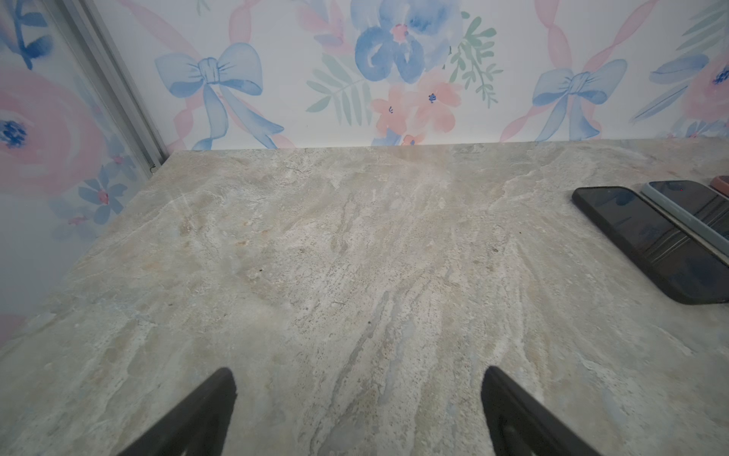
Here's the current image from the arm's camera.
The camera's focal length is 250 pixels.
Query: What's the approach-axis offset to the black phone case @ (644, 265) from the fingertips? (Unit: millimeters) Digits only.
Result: 141
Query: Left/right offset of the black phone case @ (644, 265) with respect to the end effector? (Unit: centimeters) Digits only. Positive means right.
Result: 27.8
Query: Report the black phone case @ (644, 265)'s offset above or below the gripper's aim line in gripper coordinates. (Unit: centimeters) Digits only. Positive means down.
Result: 4.7
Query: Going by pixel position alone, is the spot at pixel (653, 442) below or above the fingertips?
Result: below
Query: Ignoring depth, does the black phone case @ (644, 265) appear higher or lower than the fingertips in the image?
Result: higher
